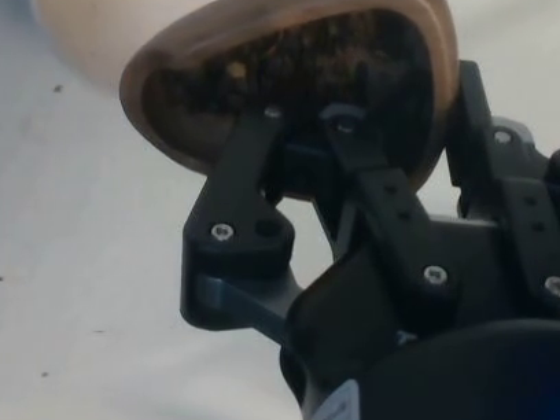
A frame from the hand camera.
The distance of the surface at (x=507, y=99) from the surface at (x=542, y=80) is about 0.024 m.
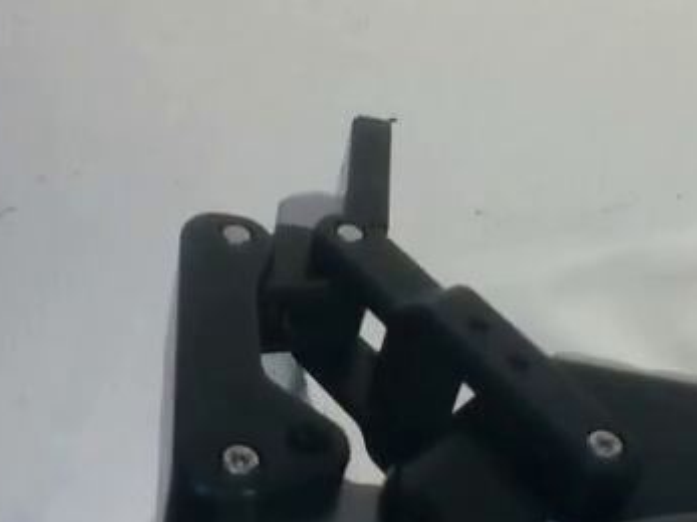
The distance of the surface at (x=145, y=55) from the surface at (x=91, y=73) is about 0.025 m.
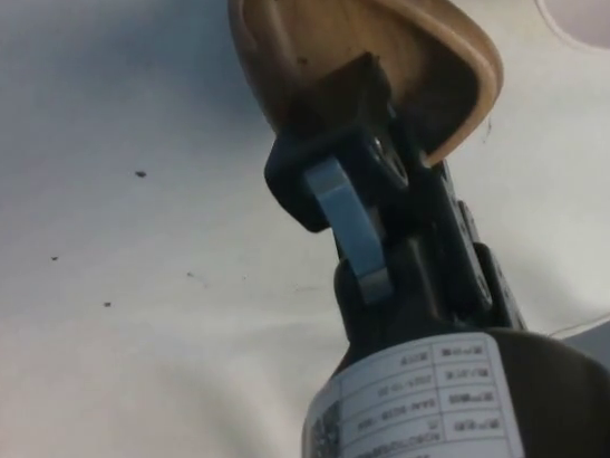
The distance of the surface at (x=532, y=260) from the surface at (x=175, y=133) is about 0.272 m.
